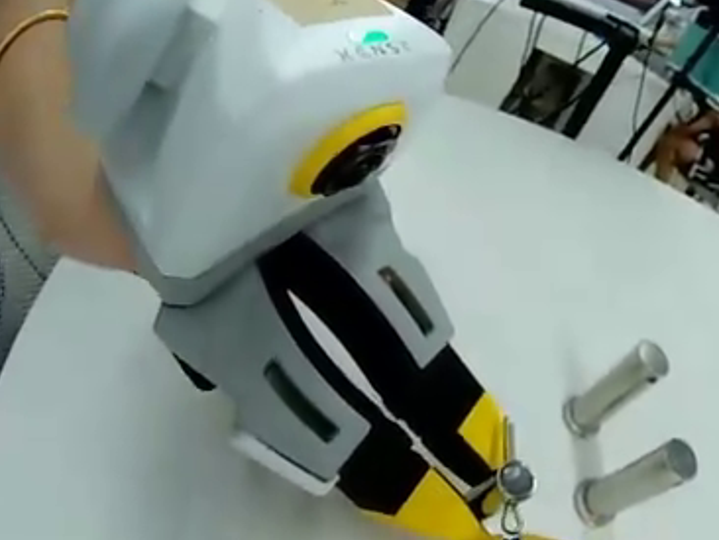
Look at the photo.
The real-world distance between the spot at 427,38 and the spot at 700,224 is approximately 53.9 cm.
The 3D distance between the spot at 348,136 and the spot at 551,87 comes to 217.5 cm.
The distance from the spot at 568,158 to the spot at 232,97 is 45.2 cm.
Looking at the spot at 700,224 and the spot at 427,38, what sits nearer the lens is the spot at 427,38.
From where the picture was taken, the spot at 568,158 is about 42.0 cm away.
